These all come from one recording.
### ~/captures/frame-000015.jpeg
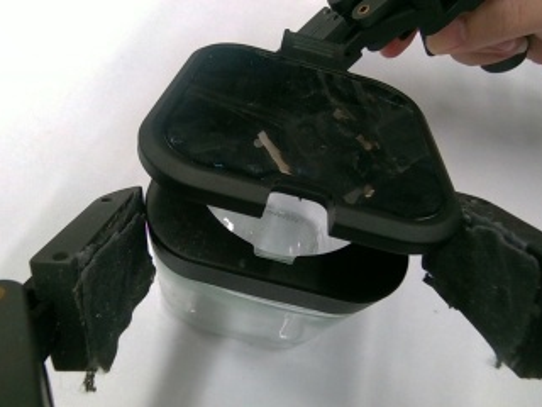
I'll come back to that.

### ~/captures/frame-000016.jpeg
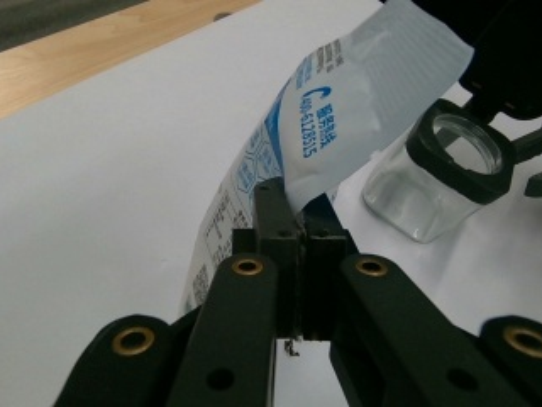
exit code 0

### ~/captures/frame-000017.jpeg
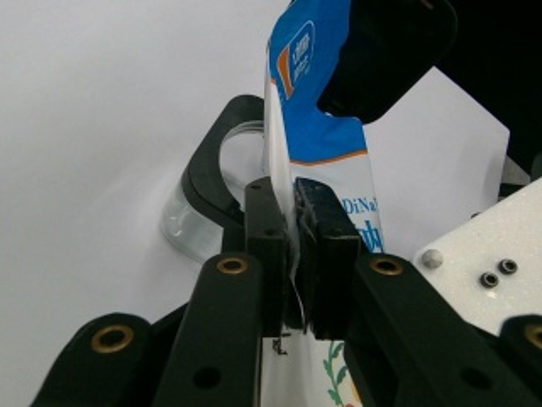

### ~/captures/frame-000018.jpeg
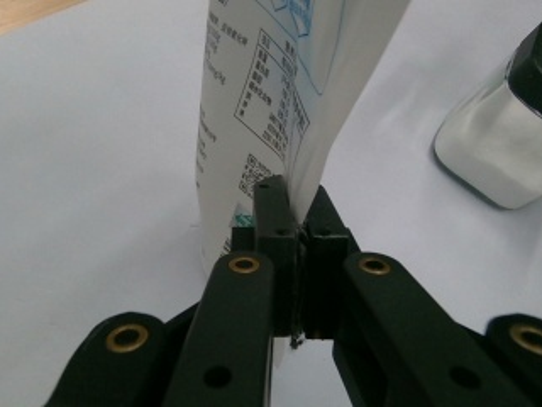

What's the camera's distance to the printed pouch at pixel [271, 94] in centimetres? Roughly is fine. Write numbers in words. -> eleven centimetres
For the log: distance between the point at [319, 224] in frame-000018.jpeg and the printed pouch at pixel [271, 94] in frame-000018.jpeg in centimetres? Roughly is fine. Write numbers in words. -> four centimetres
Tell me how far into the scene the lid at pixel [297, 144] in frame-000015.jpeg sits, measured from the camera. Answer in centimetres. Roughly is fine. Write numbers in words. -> eight centimetres
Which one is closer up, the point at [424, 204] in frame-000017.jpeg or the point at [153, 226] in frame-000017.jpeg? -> the point at [153, 226] in frame-000017.jpeg
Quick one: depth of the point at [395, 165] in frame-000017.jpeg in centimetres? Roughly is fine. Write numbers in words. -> thirty-five centimetres
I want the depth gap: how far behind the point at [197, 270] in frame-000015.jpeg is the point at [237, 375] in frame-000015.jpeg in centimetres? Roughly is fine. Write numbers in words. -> six centimetres
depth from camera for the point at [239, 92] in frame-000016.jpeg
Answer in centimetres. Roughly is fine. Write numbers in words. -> thirty-five centimetres
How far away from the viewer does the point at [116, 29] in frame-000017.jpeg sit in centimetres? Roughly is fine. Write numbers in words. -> twenty-eight centimetres
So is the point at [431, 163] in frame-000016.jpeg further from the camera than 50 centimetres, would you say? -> no
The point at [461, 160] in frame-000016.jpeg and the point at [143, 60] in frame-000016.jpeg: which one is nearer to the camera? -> the point at [461, 160] in frame-000016.jpeg
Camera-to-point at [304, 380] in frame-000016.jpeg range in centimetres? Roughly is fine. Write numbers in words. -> twenty-two centimetres
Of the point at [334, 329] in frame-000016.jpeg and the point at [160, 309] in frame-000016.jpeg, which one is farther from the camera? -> the point at [160, 309] in frame-000016.jpeg
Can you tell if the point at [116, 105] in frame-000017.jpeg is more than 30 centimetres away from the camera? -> no
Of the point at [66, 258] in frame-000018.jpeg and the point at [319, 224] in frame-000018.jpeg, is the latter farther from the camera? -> no
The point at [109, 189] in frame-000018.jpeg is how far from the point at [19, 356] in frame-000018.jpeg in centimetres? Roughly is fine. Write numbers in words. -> eight centimetres
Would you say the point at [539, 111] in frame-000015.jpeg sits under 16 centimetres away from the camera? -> no
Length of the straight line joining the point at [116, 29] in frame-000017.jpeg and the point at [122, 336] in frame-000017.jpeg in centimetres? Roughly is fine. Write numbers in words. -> twenty-nine centimetres
